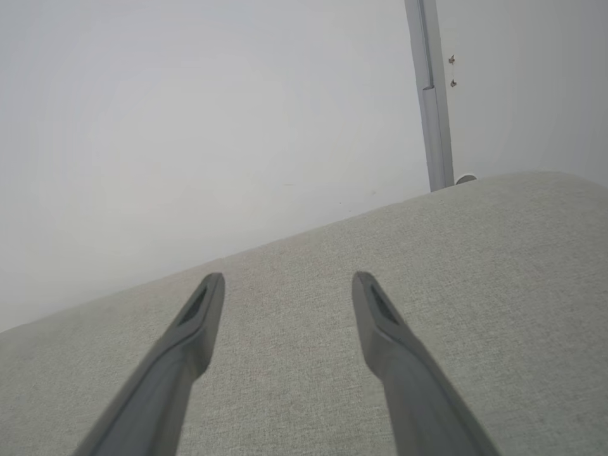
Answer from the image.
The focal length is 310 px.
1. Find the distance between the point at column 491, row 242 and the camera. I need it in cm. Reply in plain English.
Looking through the camera, the point at column 491, row 242 is about 30.6 centimetres away.
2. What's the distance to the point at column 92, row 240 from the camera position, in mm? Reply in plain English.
In camera coordinates, the point at column 92, row 240 has a depth of 585 millimetres.
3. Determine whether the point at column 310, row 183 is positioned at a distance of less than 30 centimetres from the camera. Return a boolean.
False
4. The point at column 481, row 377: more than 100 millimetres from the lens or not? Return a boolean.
True
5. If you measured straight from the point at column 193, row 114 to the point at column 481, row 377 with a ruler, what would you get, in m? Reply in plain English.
The distance separating the point at column 193, row 114 and the point at column 481, row 377 is roughly 0.505 metres.
